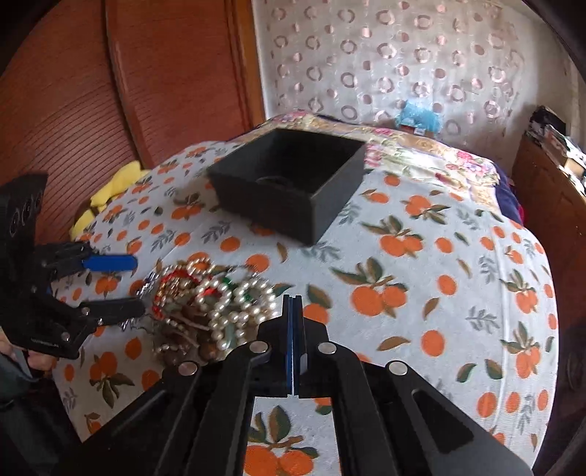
distance the spot at pixel (108, 334) and the pearls near (238, 304)
Use cm.
Answer: about 14.5 cm
How much distance separates the camera from the box near (329, 197)? Use cm.
Answer: about 18.7 cm
How far does the camera sit from the pearls near (238, 304)? Use cm.
Answer: about 16.0 cm
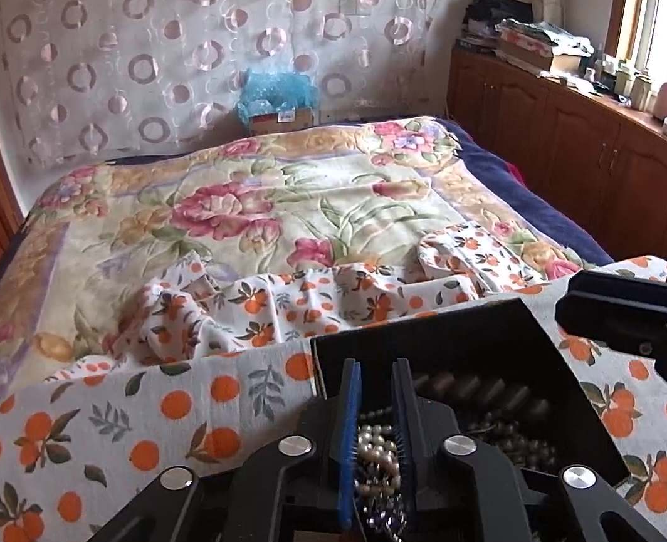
distance the orange-print cloth near (177, 413) and the black jewelry box near (514, 338)
Use cm.
Answer: about 21.4 cm
How much distance separates the camera from the orange-print cloth near (177, 413)? Use cm.
Answer: about 21.9 cm
How far does the camera sit from the spot at pixel (220, 306)? Use cm.
Answer: about 61.9 cm
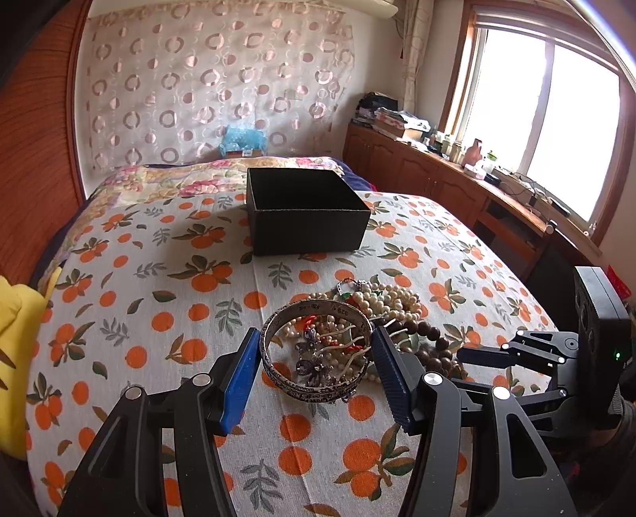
distance the cluttered wooden counter near (457, 167) and the spot at pixel (220, 93)
Use cm.
Answer: about 182.4 cm
How much distance separates the camera from the cluttered wooden counter near (457, 167)? Use cm.
Answer: about 129.3 cm
How far does the camera sit from the spot at pixel (220, 93)? Use cm.
Answer: about 143.6 cm
